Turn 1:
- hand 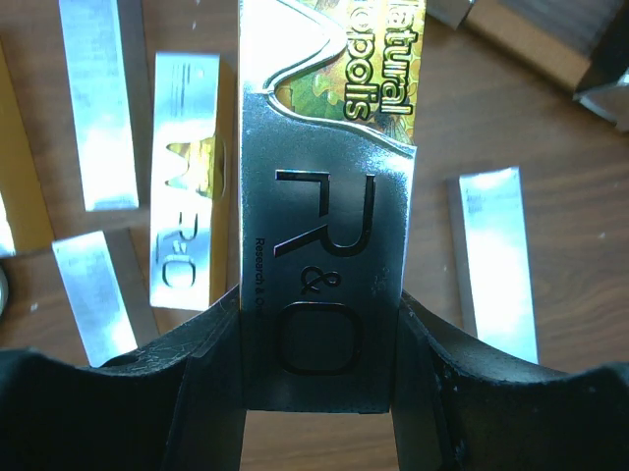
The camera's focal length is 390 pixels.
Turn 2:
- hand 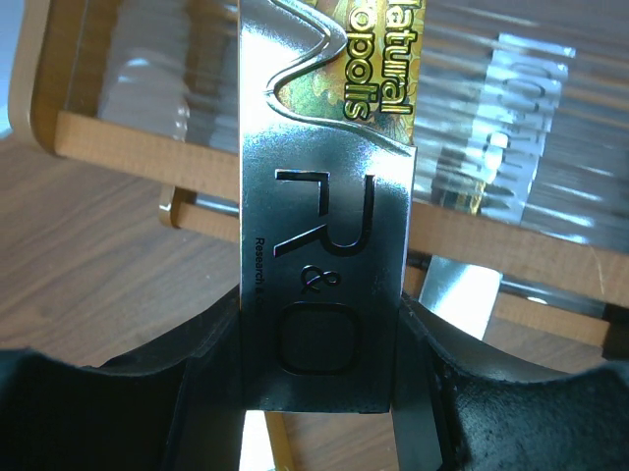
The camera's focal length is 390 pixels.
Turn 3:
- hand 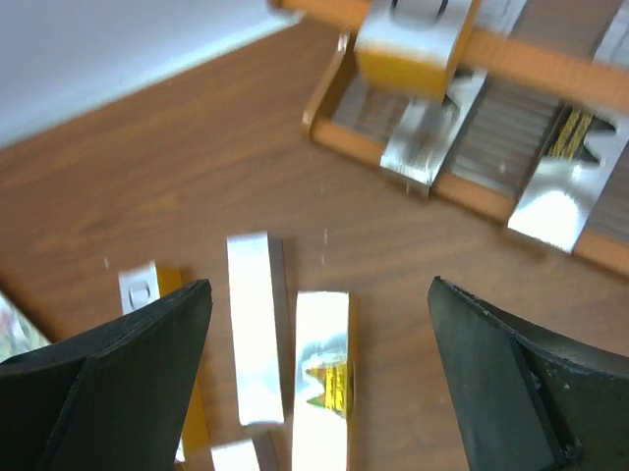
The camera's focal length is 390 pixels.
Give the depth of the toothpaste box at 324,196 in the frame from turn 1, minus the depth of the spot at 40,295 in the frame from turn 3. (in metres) -0.374
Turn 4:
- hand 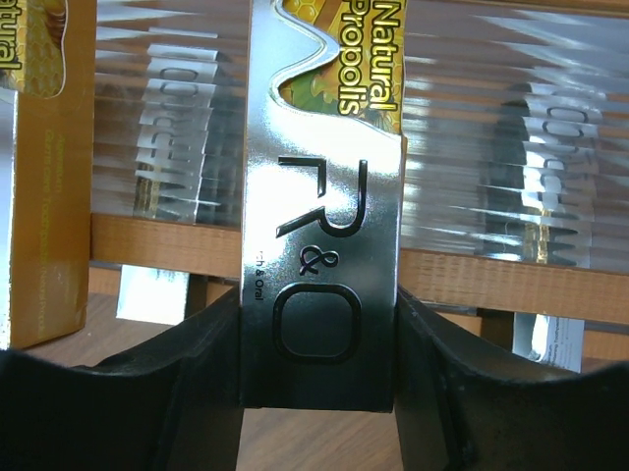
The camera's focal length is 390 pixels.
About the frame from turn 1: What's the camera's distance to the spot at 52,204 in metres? 0.329
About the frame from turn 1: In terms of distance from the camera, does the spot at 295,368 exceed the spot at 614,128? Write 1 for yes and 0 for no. 0
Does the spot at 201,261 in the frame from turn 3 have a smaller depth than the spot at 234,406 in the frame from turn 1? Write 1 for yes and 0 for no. 0
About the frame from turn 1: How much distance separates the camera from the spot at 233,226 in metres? 0.325
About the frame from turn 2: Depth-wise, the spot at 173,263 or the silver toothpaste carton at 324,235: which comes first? silver toothpaste carton at 324,235
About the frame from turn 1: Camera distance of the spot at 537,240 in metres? 0.315
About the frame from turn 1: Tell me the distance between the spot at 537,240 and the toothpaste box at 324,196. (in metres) 0.276
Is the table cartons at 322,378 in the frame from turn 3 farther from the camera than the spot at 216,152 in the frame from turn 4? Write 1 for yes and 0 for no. 1
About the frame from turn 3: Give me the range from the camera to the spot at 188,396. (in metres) 0.126
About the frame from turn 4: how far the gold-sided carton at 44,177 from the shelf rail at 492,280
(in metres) 0.165
